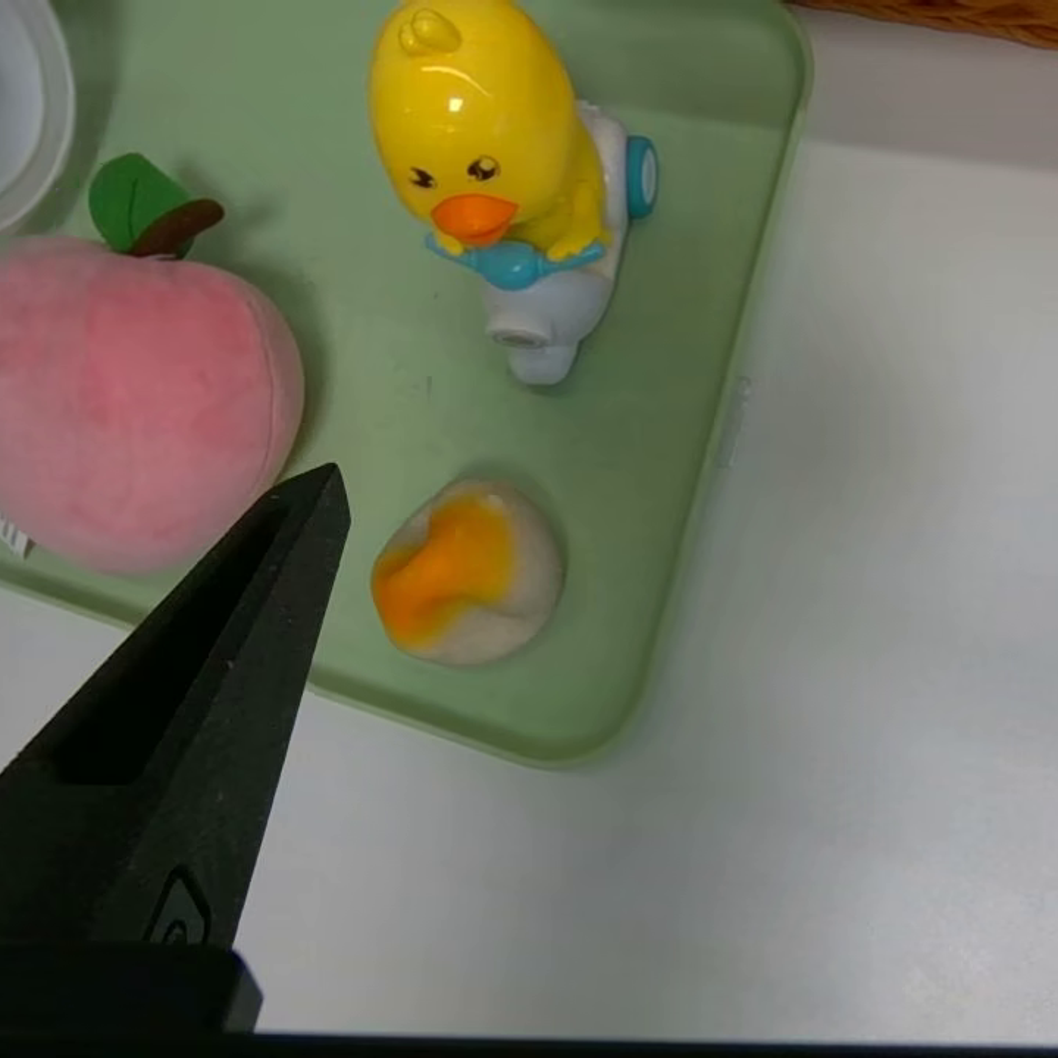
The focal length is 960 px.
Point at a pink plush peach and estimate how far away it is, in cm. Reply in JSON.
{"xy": [113, 362], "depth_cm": 27.8}
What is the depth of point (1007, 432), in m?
0.300
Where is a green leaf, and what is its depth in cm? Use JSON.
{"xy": [132, 193], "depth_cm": 32.6}
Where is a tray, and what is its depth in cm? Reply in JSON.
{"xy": [218, 85], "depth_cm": 38.2}
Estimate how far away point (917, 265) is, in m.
0.313
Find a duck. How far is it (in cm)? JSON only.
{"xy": [479, 134], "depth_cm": 22.8}
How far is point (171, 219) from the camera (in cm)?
31.0
